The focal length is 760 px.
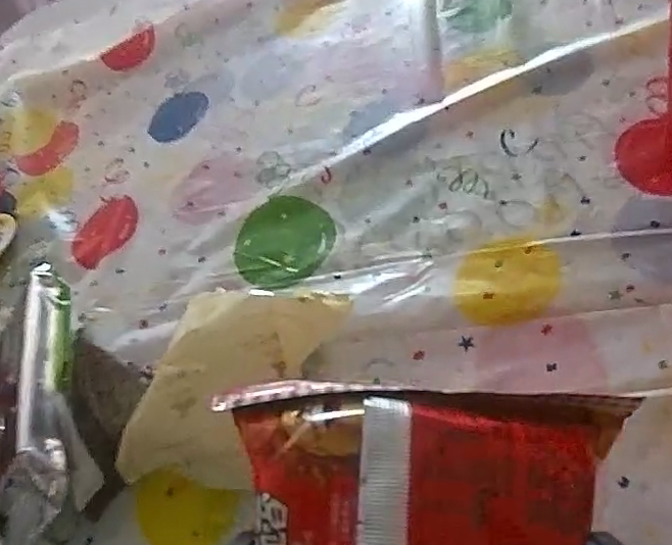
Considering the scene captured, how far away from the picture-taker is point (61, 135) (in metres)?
0.459

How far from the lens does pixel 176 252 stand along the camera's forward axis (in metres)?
0.348

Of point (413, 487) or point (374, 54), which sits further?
point (374, 54)

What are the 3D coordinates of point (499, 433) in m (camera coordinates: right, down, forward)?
(0.028, 0.028, 0.128)

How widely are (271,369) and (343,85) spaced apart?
8.19 inches

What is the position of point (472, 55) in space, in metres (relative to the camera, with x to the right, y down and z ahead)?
(0.070, -0.117, 0.391)

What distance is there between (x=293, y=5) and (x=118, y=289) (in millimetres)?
241

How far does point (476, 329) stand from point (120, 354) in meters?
0.149

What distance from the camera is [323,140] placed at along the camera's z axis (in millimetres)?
373

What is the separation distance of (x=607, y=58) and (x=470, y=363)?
19.5 centimetres

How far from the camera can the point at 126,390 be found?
10.18 inches

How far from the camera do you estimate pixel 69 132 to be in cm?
45.9

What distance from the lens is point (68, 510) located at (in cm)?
26.4

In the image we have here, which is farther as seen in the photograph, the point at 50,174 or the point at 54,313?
the point at 50,174

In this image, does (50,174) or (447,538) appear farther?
(50,174)

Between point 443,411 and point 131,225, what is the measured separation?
0.274 m

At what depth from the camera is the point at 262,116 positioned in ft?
1.318

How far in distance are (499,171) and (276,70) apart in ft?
0.549

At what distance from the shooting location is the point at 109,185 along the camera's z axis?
0.403 meters

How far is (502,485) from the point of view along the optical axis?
0.409 ft

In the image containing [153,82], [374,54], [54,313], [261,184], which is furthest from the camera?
[153,82]

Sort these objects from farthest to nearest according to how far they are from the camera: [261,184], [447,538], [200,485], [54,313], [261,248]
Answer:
[261,184] → [261,248] → [54,313] → [200,485] → [447,538]

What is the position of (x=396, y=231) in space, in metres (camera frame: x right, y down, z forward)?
(0.025, -0.017, 0.317)
